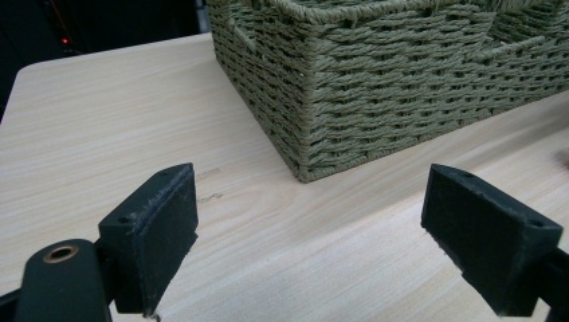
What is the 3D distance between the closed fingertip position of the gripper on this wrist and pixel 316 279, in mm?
91

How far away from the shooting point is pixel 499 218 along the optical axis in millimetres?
70

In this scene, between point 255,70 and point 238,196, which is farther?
point 255,70

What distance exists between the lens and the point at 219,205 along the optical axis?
8.60 inches

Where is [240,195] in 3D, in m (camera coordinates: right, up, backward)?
(-0.034, -0.026, -0.225)

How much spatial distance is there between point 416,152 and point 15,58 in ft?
4.195

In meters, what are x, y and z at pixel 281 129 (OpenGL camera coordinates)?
(-0.003, 0.026, -0.237)

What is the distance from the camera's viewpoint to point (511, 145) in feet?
0.860

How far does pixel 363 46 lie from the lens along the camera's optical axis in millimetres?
180

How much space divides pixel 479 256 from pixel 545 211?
0.630 ft

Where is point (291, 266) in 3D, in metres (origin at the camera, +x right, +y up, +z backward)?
(0.005, -0.066, -0.183)

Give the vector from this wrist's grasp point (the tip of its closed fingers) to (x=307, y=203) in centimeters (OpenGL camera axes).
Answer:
(0.8, -2.4, -10.5)

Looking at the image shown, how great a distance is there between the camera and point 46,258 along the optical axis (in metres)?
0.060

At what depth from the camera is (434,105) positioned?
0.242 metres

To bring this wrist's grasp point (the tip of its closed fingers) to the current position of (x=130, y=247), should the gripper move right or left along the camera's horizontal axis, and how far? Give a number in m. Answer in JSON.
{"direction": "left", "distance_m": 0.045}

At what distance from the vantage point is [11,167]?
0.251 meters

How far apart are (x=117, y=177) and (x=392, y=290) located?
0.222 m

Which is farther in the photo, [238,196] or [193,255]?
[238,196]

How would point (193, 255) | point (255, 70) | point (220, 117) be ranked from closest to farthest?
point (193, 255) → point (255, 70) → point (220, 117)

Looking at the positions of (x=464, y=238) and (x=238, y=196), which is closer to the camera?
(x=464, y=238)

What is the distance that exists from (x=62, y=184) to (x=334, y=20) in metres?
0.242

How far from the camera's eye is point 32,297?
0.166 ft

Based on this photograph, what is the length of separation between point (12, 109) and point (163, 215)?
36.1 cm

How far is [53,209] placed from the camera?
0.217 metres

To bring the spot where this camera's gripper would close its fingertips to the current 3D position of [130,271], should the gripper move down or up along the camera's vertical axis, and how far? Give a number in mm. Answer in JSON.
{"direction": "down", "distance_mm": 19}

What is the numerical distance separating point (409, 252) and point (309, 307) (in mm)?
75

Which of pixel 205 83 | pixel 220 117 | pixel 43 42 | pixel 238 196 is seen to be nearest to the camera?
pixel 238 196
